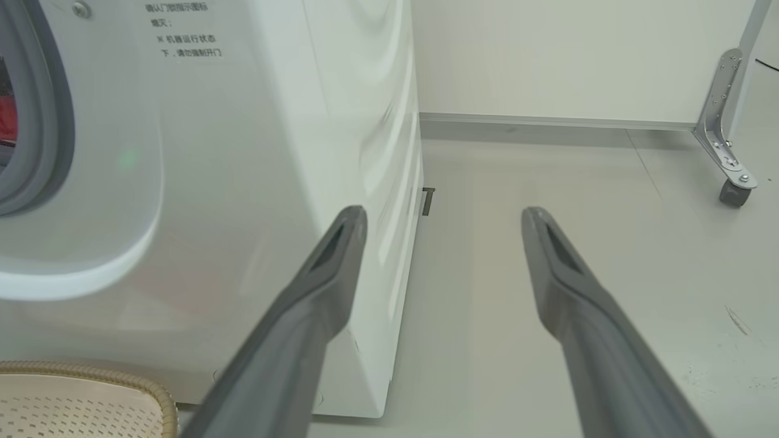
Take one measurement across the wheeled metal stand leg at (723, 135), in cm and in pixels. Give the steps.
Actual size ~ 23.9 cm
Endpoints: (716, 71), (731, 206)
Size in pixels = sqrt((731 - 716)**2 + (206 - 71)**2) = 136 px
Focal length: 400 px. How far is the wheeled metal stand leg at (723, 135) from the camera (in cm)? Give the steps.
Depth = focal length * actual size / size in pixels = 400 * 23.9 / 136 = 70.3 cm
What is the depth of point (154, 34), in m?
0.17
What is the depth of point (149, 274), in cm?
27.4
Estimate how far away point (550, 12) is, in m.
0.67
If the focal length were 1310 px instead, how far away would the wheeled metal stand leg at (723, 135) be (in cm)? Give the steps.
Depth = focal length * actual size / size in pixels = 1310 * 23.9 / 136 = 230.2 cm
